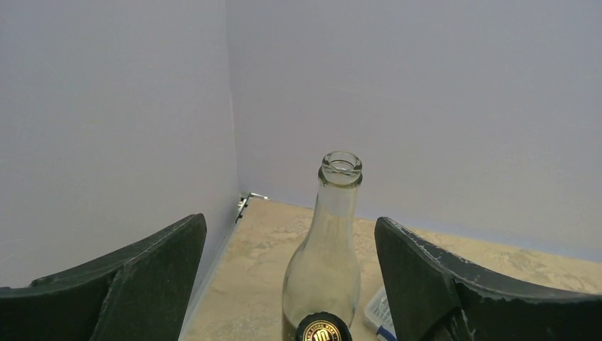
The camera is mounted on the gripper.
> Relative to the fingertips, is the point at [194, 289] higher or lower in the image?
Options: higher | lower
lower
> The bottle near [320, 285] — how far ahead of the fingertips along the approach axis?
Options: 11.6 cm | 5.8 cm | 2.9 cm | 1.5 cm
2.9 cm
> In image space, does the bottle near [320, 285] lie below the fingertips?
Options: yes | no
yes
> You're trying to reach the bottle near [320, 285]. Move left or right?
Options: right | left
right
